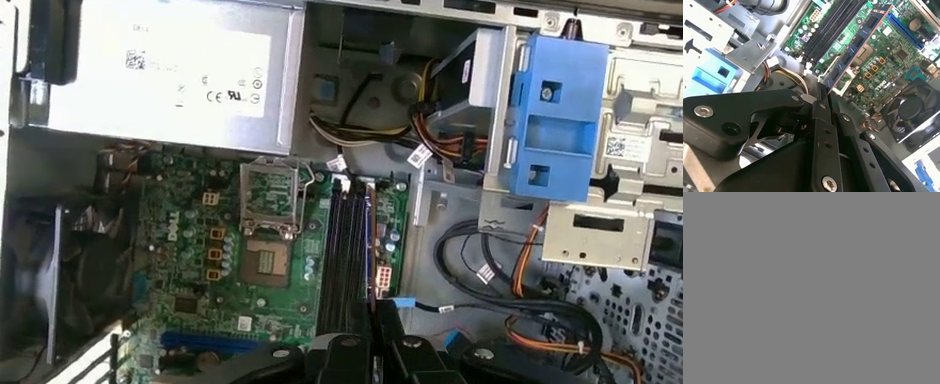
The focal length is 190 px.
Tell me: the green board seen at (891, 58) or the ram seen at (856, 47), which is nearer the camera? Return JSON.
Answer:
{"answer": "ram"}
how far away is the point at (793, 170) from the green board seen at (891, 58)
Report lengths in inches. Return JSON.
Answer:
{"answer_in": 13.3}
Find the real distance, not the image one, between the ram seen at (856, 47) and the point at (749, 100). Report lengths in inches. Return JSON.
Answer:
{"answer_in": 3.8}
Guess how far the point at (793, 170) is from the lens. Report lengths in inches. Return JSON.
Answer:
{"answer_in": 2.8}
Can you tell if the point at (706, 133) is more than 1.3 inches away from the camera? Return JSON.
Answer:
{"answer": true}
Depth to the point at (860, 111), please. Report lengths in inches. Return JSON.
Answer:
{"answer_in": 16.0}
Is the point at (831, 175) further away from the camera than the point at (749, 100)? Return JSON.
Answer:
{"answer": false}
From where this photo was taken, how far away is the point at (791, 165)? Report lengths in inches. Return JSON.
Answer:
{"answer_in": 2.8}
